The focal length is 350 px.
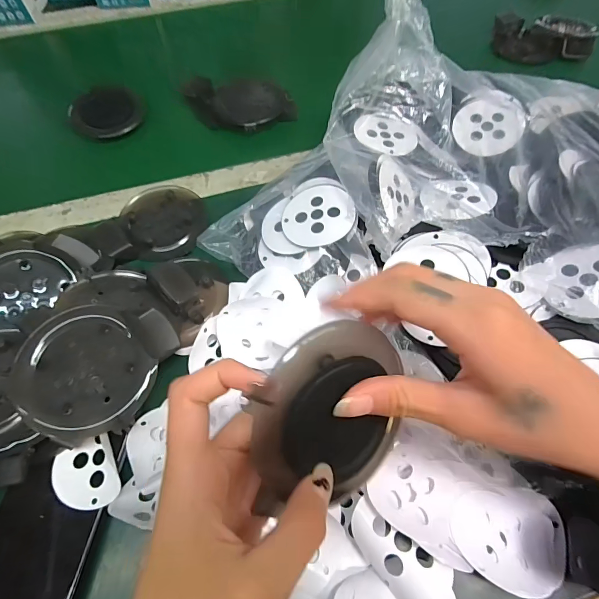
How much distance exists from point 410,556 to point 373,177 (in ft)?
0.838

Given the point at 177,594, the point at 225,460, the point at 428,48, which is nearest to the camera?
the point at 177,594

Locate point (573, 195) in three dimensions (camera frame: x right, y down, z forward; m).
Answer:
(0.209, -0.080, 0.265)

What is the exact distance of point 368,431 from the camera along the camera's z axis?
0.577ft

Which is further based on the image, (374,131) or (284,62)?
(284,62)

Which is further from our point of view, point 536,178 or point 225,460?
point 536,178

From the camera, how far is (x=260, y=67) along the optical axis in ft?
2.316

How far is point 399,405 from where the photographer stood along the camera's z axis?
0.156m

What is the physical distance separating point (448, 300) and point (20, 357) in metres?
0.271

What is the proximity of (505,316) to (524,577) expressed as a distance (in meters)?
0.176

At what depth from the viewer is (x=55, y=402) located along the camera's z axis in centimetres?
22.7

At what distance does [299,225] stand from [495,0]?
0.719 metres

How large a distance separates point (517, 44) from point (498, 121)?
0.287 meters

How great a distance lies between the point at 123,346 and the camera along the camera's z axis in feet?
0.798

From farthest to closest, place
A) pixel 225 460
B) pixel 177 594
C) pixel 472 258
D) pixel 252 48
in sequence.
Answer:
pixel 252 48 → pixel 472 258 → pixel 225 460 → pixel 177 594

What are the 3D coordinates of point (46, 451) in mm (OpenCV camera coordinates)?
(-177, 106, 243)

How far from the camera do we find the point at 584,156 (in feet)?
0.942

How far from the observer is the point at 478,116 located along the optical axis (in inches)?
13.19

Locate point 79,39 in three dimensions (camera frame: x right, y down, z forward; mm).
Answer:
(-360, -425, 567)

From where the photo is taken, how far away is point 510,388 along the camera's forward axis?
13.9 cm

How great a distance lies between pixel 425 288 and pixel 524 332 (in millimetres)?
42

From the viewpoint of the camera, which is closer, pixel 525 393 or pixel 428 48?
pixel 525 393

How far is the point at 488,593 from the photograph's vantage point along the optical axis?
21.6 centimetres
